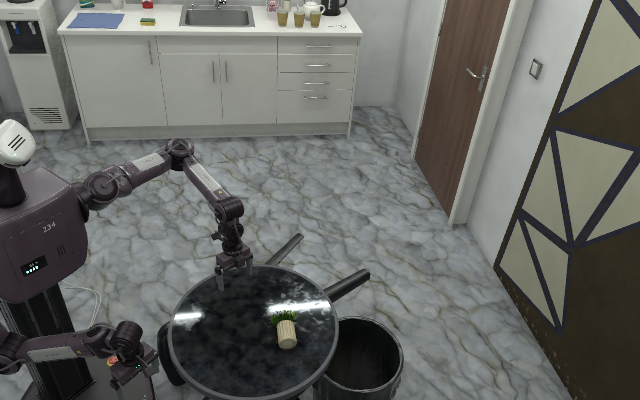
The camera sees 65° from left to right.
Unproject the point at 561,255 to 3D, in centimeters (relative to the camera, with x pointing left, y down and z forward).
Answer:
(-116.8, 26.9, 241.8)

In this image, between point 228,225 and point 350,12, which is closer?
point 228,225

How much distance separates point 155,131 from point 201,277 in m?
1.637

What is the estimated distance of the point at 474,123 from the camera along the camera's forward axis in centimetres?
300.3

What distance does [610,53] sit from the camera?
204.6 centimetres

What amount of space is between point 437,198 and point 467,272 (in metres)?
0.729

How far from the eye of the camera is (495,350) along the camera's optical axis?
2.589 meters

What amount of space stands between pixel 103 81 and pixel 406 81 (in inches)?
97.56

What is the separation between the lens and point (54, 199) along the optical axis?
4.340 ft

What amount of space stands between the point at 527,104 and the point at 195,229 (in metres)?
2.089

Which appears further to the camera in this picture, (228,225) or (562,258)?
(562,258)

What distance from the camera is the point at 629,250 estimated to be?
6.554 ft

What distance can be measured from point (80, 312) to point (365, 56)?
10.181 ft

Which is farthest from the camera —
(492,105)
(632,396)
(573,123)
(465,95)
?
(465,95)

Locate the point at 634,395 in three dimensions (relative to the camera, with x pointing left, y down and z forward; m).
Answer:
(-1.264, 0.786, 2.008)

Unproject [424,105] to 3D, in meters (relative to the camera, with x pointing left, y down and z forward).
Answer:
(-0.785, -0.710, 3.756)

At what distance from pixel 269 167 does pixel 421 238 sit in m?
1.286

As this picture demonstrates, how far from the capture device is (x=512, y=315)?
278.6cm

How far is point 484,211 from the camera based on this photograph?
10.336ft

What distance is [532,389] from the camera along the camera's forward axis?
95.23 inches

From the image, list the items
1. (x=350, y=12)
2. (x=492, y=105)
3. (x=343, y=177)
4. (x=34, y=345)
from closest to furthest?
(x=34, y=345)
(x=492, y=105)
(x=343, y=177)
(x=350, y=12)

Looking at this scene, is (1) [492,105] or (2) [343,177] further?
(2) [343,177]

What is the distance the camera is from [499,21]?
2.673 metres
